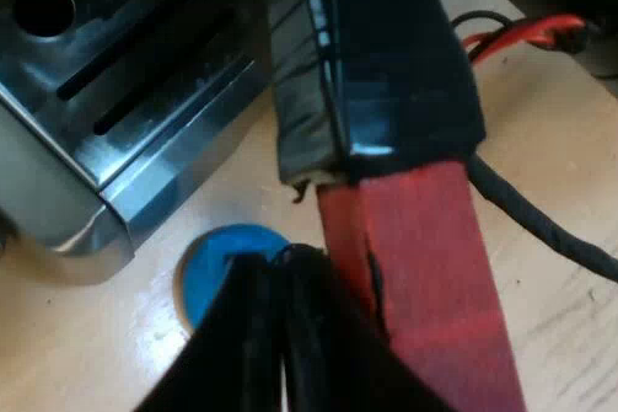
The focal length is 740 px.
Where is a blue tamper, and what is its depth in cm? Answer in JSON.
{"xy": [215, 263], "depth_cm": 27.7}
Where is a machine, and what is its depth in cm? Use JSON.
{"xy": [6, 134], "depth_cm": 22.7}
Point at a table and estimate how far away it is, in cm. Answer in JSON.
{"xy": [559, 159], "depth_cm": 36.2}
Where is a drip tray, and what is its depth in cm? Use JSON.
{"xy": [141, 60], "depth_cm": 24.5}
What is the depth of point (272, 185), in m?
0.312
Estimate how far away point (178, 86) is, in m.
0.248
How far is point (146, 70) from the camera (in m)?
0.245
